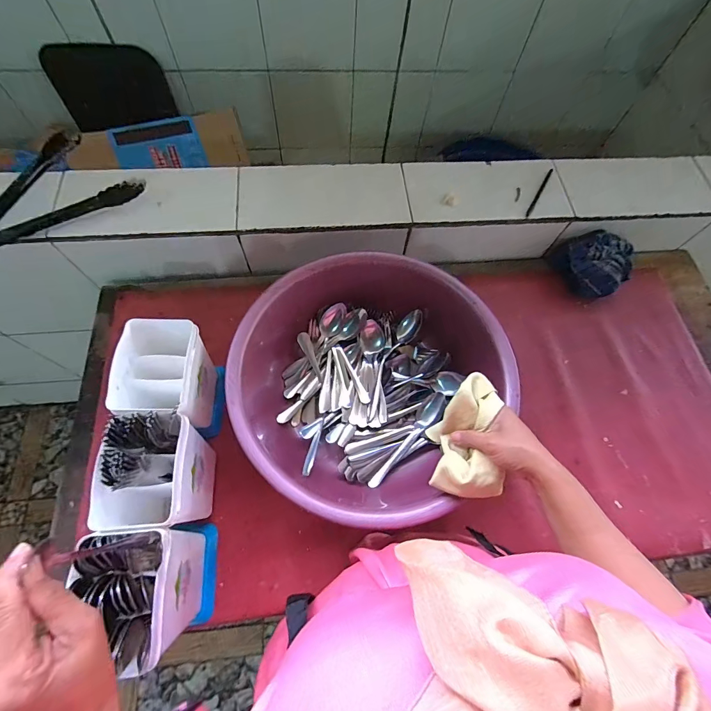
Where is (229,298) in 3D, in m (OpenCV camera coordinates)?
(-0.240, -0.107, 0.691)

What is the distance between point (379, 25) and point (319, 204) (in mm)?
975

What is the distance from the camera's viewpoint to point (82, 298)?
0.84 m

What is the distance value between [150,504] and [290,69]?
1.46 meters

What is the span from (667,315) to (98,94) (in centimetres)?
180.3

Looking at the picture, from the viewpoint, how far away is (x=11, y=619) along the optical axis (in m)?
0.20

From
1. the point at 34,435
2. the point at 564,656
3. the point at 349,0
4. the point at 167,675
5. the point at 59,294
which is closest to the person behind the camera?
the point at 564,656

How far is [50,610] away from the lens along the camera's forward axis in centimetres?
21.9

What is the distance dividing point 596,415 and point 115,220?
34.85 inches

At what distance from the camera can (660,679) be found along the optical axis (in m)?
0.14

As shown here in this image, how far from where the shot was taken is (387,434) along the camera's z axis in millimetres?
578

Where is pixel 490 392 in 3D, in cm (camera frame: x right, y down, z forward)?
(16.5, 4.6, 44.7)

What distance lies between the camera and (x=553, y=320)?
26.55 inches

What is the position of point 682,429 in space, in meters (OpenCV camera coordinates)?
(0.567, 0.128, 0.631)

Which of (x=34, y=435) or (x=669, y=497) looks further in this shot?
(x=34, y=435)

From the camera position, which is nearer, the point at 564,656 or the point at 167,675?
the point at 564,656

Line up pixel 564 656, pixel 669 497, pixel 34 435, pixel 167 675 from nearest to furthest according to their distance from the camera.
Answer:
pixel 564 656, pixel 669 497, pixel 167 675, pixel 34 435

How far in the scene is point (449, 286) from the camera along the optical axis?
57.7 centimetres

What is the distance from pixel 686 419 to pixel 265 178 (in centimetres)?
86.6

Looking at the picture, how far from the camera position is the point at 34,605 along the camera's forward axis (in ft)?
0.70

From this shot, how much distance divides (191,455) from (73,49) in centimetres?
149.4

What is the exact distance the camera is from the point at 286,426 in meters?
0.57

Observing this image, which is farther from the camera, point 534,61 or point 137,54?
point 534,61
